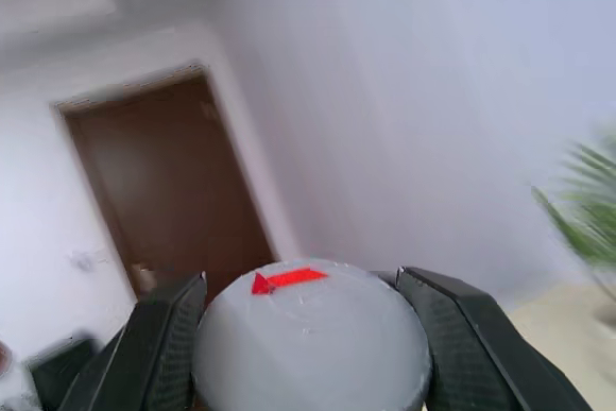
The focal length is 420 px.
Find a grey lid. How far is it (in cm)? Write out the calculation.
Location: (312, 370)
Endpoints: (193, 369), (429, 369)
Size in pixels = 429 - 193 = 236 px
Actual size: about 4.6 cm
Distance = focal length * actual size / size in pixels = 420 * 4.6 / 236 = 8.2 cm
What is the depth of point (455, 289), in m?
0.079
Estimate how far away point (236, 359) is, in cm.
8.2
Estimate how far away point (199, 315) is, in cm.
9.3
